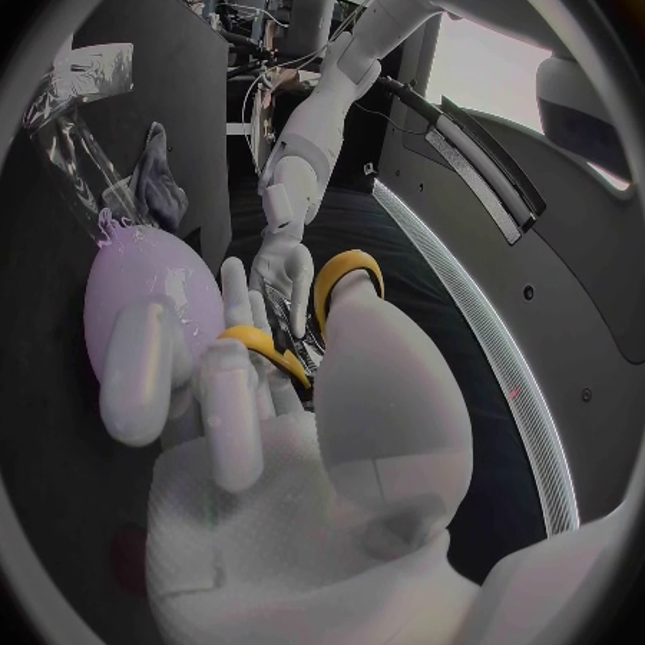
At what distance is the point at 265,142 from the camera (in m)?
1.479

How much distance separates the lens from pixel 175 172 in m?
0.270

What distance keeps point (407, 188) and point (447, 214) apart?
67.0 centimetres

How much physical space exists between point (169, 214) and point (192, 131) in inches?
8.64

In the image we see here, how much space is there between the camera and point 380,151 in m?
2.276

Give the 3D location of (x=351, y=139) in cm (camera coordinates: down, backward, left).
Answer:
(-197.6, -215.9, -41.9)

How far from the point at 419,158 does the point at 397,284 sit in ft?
4.275

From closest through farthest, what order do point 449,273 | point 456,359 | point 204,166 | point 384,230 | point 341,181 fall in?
point 204,166 → point 456,359 → point 449,273 → point 384,230 → point 341,181

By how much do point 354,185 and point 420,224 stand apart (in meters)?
1.278

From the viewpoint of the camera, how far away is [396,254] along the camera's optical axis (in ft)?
5.388

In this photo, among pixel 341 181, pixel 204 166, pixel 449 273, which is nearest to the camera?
pixel 204 166

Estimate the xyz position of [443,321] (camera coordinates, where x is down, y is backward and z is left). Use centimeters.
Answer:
(-0.5, -124.3, -87.5)

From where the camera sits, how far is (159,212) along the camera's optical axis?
21.4 centimetres

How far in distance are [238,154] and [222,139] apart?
7.114 ft

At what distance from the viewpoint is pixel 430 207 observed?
1.597 metres

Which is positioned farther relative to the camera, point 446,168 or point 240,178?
point 240,178

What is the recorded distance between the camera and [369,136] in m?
2.144

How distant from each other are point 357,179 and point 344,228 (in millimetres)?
1286

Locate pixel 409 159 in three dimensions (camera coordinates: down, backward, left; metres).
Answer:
(-1.483, -1.794, -1.007)

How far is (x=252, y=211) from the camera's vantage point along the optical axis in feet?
5.461

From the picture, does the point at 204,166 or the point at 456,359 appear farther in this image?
the point at 456,359

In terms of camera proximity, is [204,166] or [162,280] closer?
[162,280]

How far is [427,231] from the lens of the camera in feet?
5.413
